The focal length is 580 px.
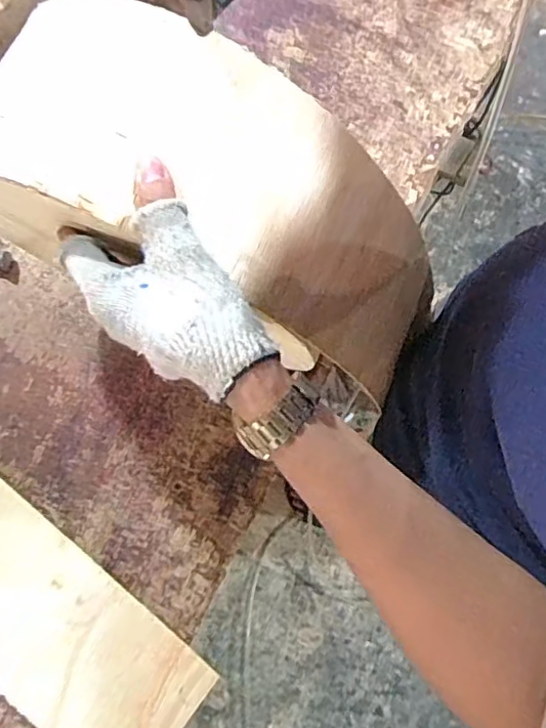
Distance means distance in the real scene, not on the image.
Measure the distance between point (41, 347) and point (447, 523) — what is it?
0.480 m

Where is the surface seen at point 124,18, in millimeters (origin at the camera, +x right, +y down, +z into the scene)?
(-93, -215, 346)

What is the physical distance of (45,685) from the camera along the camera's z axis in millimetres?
586

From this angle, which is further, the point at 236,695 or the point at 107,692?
the point at 236,695

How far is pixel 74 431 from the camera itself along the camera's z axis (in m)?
0.633

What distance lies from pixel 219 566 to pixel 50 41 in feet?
1.608

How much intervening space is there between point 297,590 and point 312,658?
0.134 m

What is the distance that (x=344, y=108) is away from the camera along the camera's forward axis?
68.0 centimetres

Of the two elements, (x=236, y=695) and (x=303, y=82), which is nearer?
(x=303, y=82)

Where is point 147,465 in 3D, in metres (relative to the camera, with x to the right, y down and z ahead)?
(-0.129, 0.102, 0.626)

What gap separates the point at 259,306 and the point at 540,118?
1373 millimetres

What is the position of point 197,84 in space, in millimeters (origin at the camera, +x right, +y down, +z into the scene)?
(-46, -171, 341)

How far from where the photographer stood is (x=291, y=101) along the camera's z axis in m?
0.358

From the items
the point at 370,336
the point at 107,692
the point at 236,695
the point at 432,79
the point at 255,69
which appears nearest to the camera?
the point at 255,69

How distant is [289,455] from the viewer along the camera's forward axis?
32.1 cm

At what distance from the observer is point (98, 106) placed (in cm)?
33.8

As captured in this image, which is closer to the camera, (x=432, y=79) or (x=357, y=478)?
(x=357, y=478)

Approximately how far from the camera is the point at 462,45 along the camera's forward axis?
0.681 m

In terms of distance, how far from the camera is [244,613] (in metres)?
1.315

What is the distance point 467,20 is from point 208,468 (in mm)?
627

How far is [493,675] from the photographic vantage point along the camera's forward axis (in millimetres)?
324

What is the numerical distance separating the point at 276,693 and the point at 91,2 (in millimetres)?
1288

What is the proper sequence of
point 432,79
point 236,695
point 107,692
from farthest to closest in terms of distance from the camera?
point 236,695, point 432,79, point 107,692
